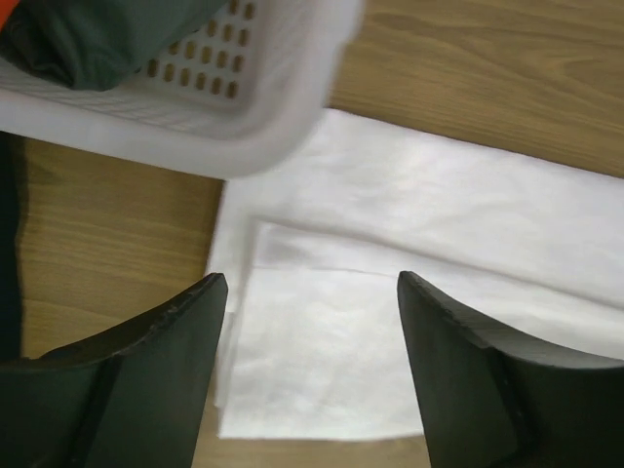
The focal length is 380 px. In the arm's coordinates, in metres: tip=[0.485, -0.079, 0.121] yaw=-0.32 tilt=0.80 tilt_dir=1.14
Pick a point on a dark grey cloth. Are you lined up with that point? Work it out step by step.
Dark grey cloth: pixel (88, 39)
Going straight down, the gripper lands at: (294, 245)
Gap right in the image ≈ -0.097 m
Gap up in the image ≈ 0.105 m
Image right, in the arm's axes = (cos(yaw), sin(yaw)) = (cos(-0.32), sin(-0.32)) = (0.949, -0.315)
Image up, in the arm's axes = (-sin(yaw), cos(yaw)) = (0.315, 0.949)
Move = gap right * image right + gap up * image up = -0.097 * (0.949, -0.315) + 0.105 * (0.315, 0.949) = (-0.059, 0.130) m
Target = tip + move = (0.485, -0.079) + (-0.059, 0.130) = (0.426, 0.051) m
Length of the move = sqrt((-0.059)^2 + 0.130^2) = 0.143 m
Lined up (within 0.02 m)? 0.143 >= 0.02, so no
